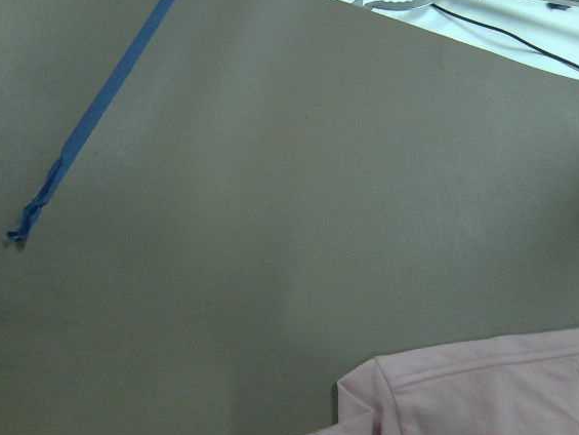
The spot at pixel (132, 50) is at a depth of 31 cm.
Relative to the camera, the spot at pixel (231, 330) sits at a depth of 24 cm.
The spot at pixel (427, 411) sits 24 cm from the camera.
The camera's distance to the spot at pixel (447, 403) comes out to 24 cm.
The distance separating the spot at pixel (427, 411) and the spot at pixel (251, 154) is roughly 17 cm.
